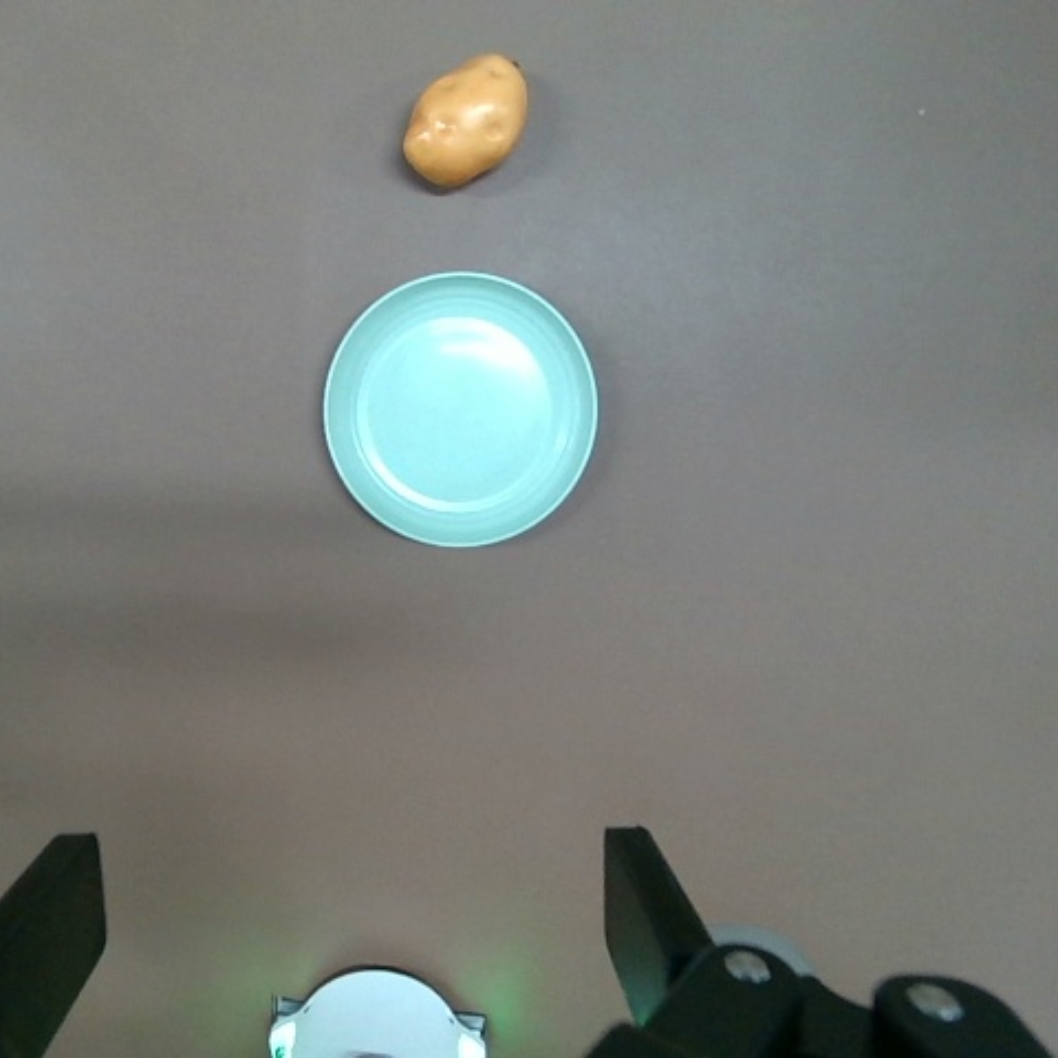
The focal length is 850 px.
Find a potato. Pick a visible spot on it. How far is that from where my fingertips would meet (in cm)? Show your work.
Where the fingertips would meet: pixel (362, 822), depth ≈ 15.5 cm
Potato: pixel (466, 120), depth ≈ 55.4 cm
Ahead = object depth − fingertip depth = 55.4 − 15.5 = 39.9 cm
Right of the fingertips ≈ 4.3 cm
Down from the fingertips ≈ -32.2 cm
Straight-line distance = √(ahead² + right² + down²) = √(39.9² + 4.3² + (-32.2)²) = 51.5 cm
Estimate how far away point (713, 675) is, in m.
0.68
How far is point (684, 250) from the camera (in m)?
0.61
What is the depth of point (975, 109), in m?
0.59
